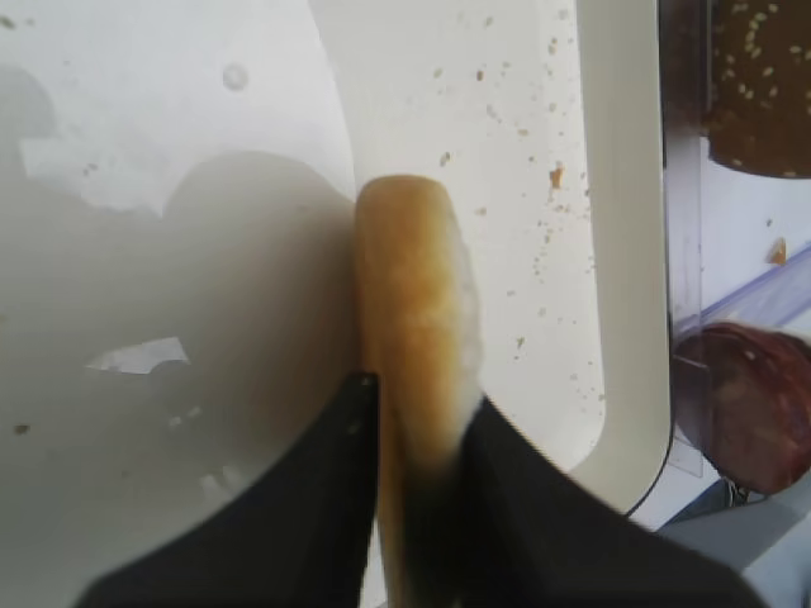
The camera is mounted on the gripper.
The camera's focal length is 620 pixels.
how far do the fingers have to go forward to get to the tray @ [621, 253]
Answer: about 0.105 meters
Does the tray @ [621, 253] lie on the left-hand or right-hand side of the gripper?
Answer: right
